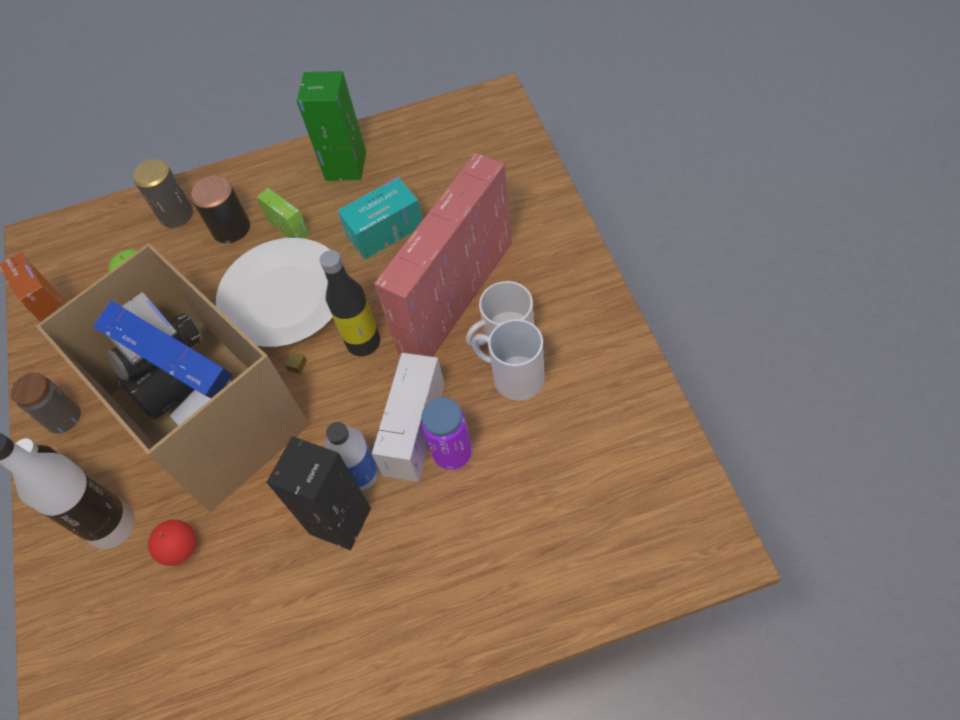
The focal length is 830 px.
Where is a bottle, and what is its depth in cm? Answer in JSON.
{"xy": [353, 453], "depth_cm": 117.0}
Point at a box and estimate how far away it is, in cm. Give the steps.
Location: (162, 350)
Edge pixels: (102, 314), (223, 387)
Span in the image = √((223 - 102)² + (387 - 314)²) = 141 px
Actual span ≈ 20.4 cm
Depth = focal length · actual span / span in the image = 830 · 20.4 / 141 = 120.1 cm
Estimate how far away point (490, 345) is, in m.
1.244
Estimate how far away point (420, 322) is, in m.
1.269
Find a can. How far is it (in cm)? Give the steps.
Location: (220, 209)
Edge pixels: (203, 178), (237, 240)
Span in the image = √((237 - 203)² + (240 - 178)²) = 71 px
Actual span ≈ 12.4 cm
Depth = focal length · actual span / span in the image = 830 · 12.4 / 71 = 145.0 cm
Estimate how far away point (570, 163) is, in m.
2.435
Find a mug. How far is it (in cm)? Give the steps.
Location: (514, 349)
Edge pixels: (499, 325), (534, 395)
Span in the image = √((534 - 499)² + (395 - 325)²) = 78 px
Actual span ≈ 12.4 cm
Depth = focal length · actual span / span in the image = 830 · 12.4 / 78 = 131.9 cm
